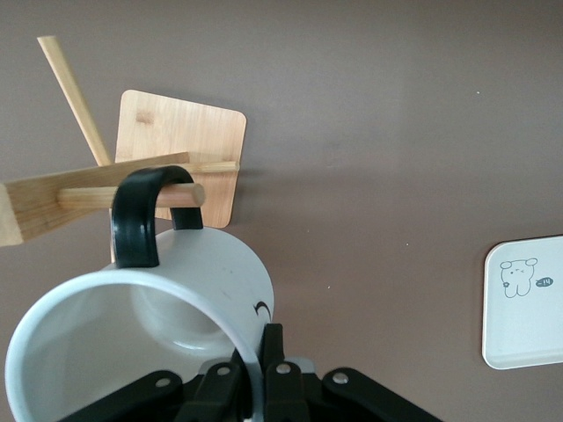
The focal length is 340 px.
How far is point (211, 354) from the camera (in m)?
0.196
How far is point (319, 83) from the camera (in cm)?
44.7
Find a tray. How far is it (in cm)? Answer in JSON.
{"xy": [522, 309], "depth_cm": 53.8}
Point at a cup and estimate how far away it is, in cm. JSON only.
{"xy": [185, 298], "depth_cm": 11.5}
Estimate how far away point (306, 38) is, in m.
0.435
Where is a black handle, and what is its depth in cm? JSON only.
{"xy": [134, 206], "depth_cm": 12.0}
